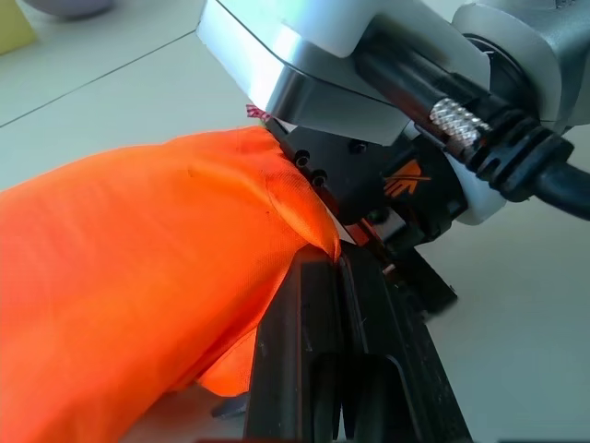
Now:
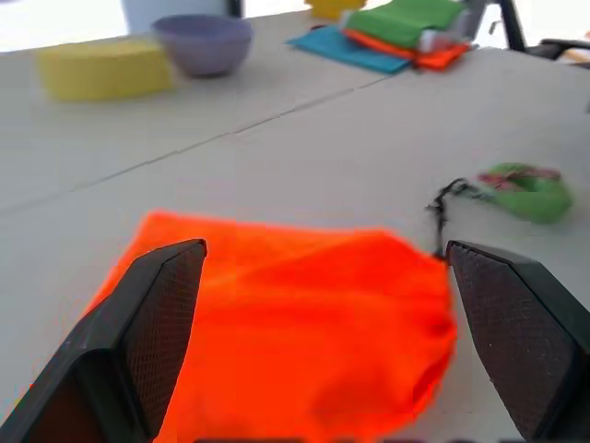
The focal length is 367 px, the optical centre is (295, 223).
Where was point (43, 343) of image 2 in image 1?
out of view
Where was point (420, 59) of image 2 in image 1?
out of view
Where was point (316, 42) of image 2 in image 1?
out of view
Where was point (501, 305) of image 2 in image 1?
on the gripper
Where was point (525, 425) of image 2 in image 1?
on the gripper
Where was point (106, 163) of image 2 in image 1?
out of view
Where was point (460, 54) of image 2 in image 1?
out of view
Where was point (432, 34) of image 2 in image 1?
out of view
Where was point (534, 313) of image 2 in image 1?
on the gripper
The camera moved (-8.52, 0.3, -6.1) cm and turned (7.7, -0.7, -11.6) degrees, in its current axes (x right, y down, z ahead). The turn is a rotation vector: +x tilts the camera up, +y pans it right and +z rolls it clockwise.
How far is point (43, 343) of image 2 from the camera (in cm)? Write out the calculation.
Same point in image 1: out of view, so can't triangulate
Estimated depth ≈ 18.1 cm
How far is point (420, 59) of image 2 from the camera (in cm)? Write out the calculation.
Same point in image 1: out of view, so can't triangulate
Estimated depth ≈ 55.8 cm
